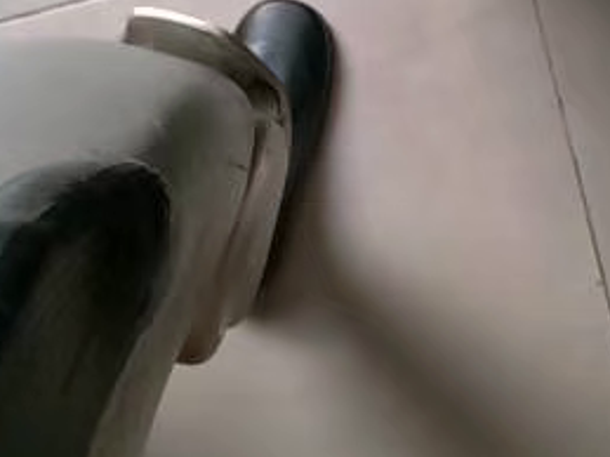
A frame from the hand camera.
- Please tell me whether the spot at (432, 53) or the spot at (121, 210) is farther from the camera.
A: the spot at (121, 210)
B: the spot at (432, 53)
- B
- Please tell me whether the spot at (111, 345) or the tiled floor at pixel (451, 133) is farther from the camera.
A: the spot at (111, 345)
B: the tiled floor at pixel (451, 133)
- B
- If I'm looking through this camera, how far away is the spot at (387, 199)?
A: 1.07 metres
B: 0.64 metres
- B
- Estimate the real-world distance between the spot at (415, 260) and the tiled floor at pixel (451, 133).
A: 0.14 metres
B: 0.09 metres
- B
